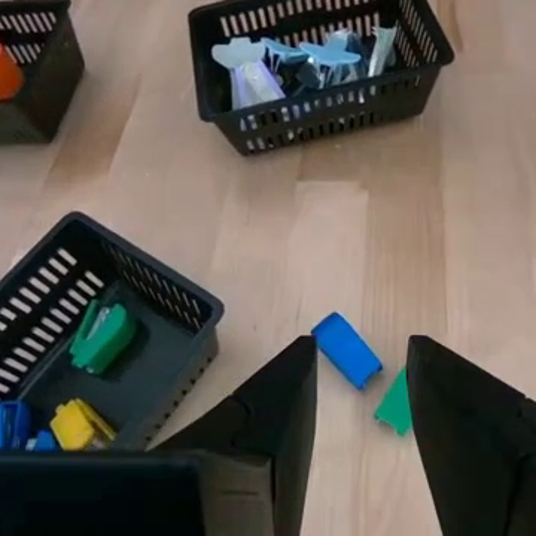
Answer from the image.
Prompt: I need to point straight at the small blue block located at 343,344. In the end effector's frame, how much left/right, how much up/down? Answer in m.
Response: right by 0.004 metres, then down by 0.063 metres

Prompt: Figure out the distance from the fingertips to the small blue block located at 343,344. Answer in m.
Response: roughly 0.138 metres

